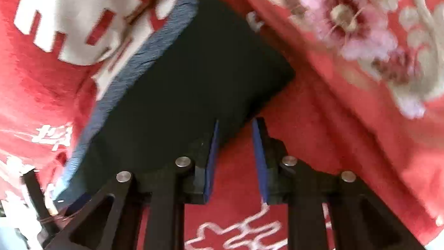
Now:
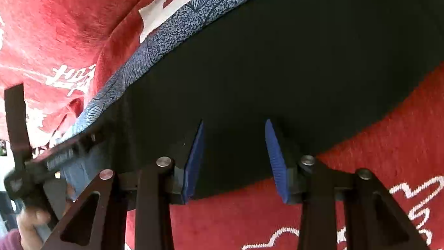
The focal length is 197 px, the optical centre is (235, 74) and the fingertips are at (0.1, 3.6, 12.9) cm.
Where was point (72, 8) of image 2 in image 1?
[44, 82]
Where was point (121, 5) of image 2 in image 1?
[78, 75]
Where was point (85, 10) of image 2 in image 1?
[54, 82]
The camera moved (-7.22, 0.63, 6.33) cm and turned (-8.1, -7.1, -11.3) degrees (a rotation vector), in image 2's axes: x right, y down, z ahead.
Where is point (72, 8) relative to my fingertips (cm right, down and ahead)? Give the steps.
In image 1: (44, 82)
Lens distortion: too large to triangulate
Estimated depth ≈ 17.9 cm
Right of the camera ≈ -21.1 cm
Down from the camera ≈ -8.4 cm
From the fingertips = (right, down, depth) - fingertips = (-21.1, -8.4, 17.9) - (0.1, 3.6, 12.9) = (-21.2, -12.0, 5.0) cm
If I closed now, would that point be between the fingertips? no
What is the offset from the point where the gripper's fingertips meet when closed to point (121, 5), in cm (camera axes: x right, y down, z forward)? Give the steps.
In image 1: (78, 75)
Lens distortion: too large to triangulate
Estimated depth ≈ 21.7 cm
Right of the camera ≈ -14.9 cm
Down from the camera ≈ -9.0 cm
From the fingertips = (right, down, depth) - fingertips = (-14.9, -9.0, 21.7) - (0.1, 3.6, 12.9) = (-15.0, -12.6, 8.8) cm
If I closed now, would that point be between the fingertips? no
